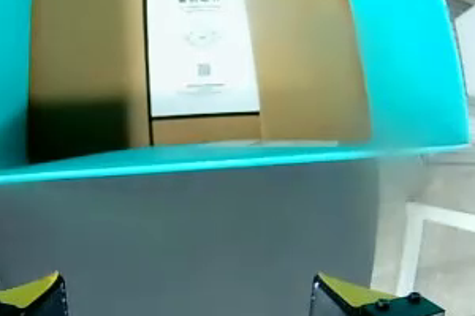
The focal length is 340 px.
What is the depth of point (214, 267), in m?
0.352
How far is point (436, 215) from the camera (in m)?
0.479
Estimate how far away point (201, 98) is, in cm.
34.6
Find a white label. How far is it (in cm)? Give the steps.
Pixel: (201, 73)
Edges: (147, 48), (250, 43)
Size in the image = √((250 − 147)² + (48 − 43)²) = 103 px
Real size ≈ 11.2 cm
Distance = focal length × real size ÷ size in the image = 340 × 11.2 ÷ 103 = 37.0 cm
